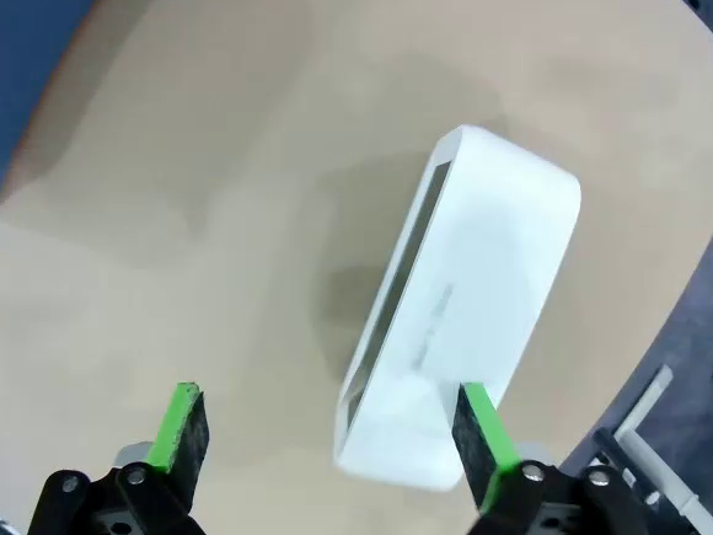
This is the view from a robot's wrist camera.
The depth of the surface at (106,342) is 22.2 centimetres.
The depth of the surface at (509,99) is 20.0 centimetres.
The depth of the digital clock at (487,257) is 13.8 centimetres.
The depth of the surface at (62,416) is 23.0 centimetres.
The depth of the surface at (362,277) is 21.4 centimetres.
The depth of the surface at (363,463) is 15.3 centimetres.
